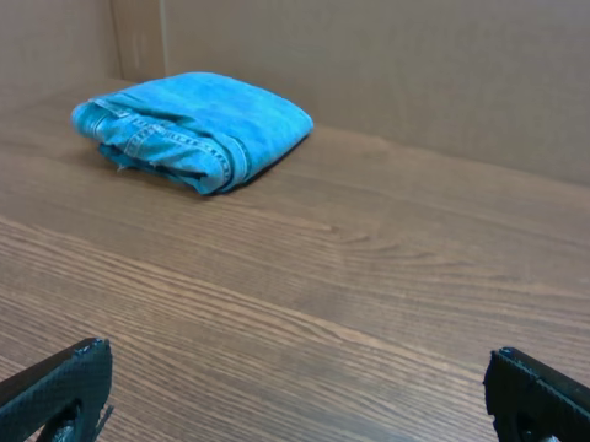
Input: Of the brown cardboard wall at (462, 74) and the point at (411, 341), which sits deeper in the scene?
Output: the brown cardboard wall at (462, 74)
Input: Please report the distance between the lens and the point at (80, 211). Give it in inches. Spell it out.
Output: fifteen inches
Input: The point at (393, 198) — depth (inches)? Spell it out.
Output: eighteen inches
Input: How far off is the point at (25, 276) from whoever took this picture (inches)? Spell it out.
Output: thirteen inches
